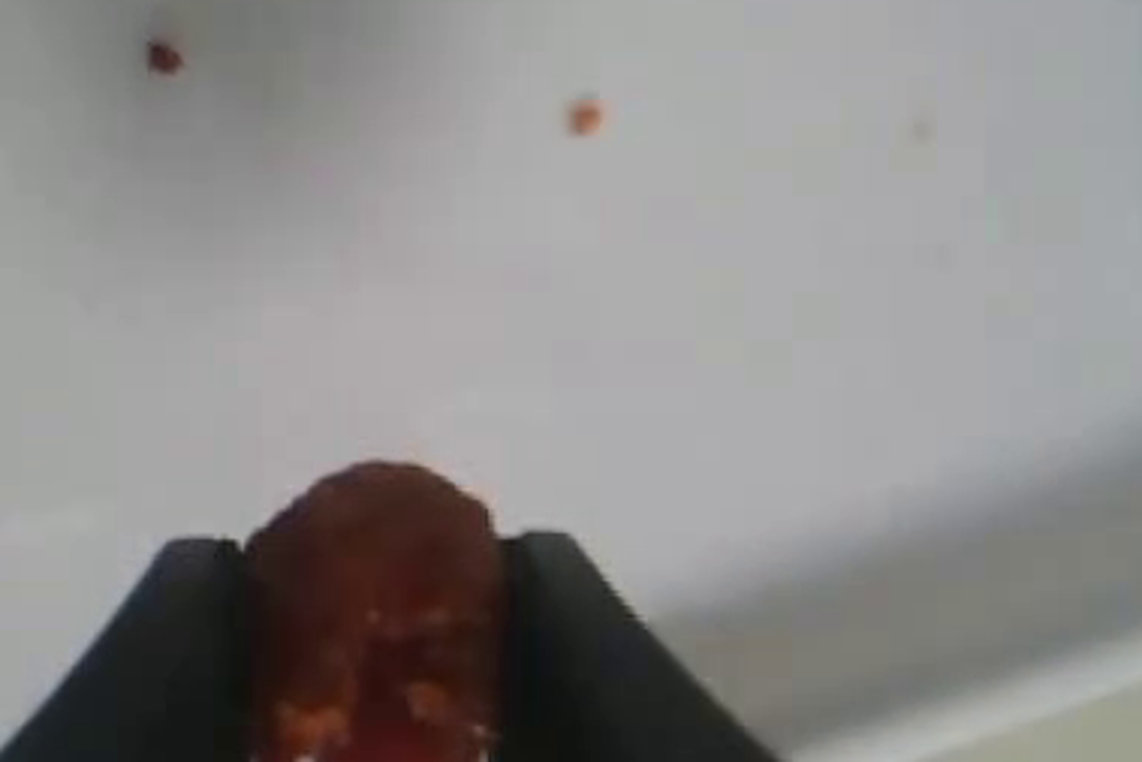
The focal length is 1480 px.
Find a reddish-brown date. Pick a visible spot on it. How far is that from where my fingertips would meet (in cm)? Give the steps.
Where the fingertips would meet: pixel (372, 648), depth ≈ 12.0 cm
Reddish-brown date: pixel (375, 576), depth ≈ 10.8 cm
Ahead = object depth - fingertip depth = 10.8 - 12.0 = -1.2 cm
Right of the fingertips ≈ 0.0 cm
Down from the fingertips ≈ -0.8 cm
Distance = √(ahead² + right² + down²) = √((-1.2)² + 0.0² + (-0.8)²) = 1.4 cm
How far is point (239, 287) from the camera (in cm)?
14.6
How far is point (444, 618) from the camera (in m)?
0.11
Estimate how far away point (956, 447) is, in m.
0.16
